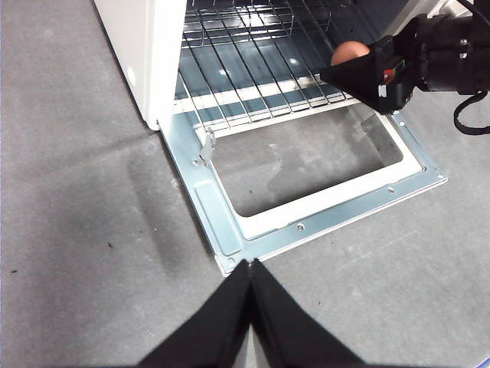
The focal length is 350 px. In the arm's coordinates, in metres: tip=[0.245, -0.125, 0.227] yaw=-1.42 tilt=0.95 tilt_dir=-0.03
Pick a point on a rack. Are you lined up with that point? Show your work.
Rack: pixel (253, 54)
Where the gripper would land, going straight down: (192, 350)
Error right in the picture ~ 0.043 m
Error up in the picture ~ 0.342 m
Picture right, in the arm's axes = (cos(yaw), sin(yaw)) = (cos(-1.42), sin(-1.42)) = (0.150, -0.989)
Picture up, in the arm's axes = (-sin(yaw), cos(yaw)) = (0.989, 0.150)
Move = error right * picture right + error up * picture up = 0.043 * (0.150, -0.989) + 0.342 * (0.989, 0.150) = (0.345, 0.009) m
Goal = tip + move = (0.245, -0.125) + (0.345, 0.009) = (0.590, -0.116) m
Length of the move = sqrt(0.345**2 + 0.009**2) = 0.345 m
Lined up (within 0.02 m)? 0.345 >= 0.02, so no
